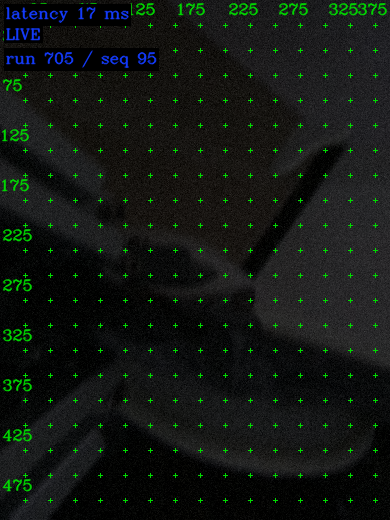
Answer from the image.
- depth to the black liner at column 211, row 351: 8.2cm.
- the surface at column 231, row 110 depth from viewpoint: 55.7cm.
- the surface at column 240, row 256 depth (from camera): 79.5cm.
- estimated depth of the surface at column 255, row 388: 8.0cm.
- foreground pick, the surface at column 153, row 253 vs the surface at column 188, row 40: The surface at column 153, row 253.
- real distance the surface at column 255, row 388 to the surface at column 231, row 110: 59.7cm.
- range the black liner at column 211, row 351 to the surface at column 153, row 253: 4.5cm.
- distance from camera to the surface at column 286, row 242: 75.6cm.
